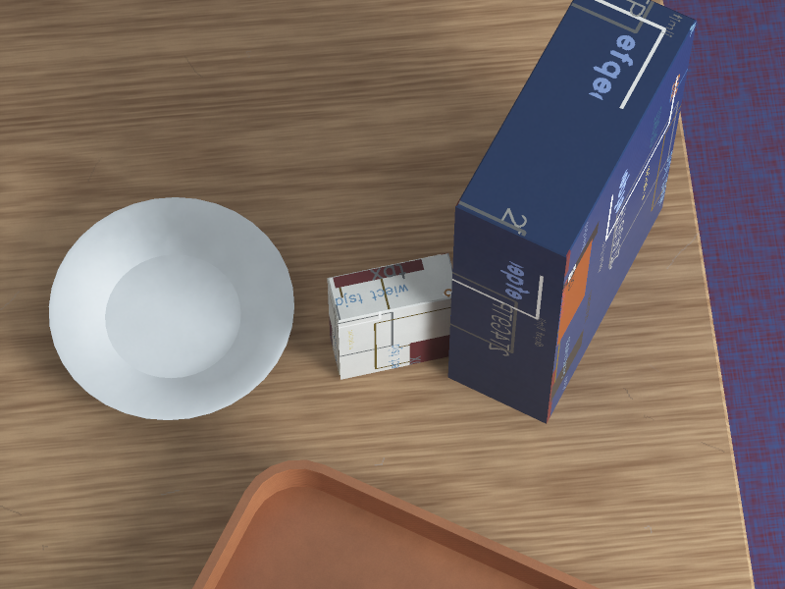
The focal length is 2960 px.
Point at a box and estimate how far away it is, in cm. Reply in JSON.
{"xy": [565, 199], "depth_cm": 150.4}
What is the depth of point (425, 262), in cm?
164.3
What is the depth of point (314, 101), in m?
1.78
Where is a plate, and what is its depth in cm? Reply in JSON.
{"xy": [171, 308], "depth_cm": 171.6}
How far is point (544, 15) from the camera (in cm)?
180.4
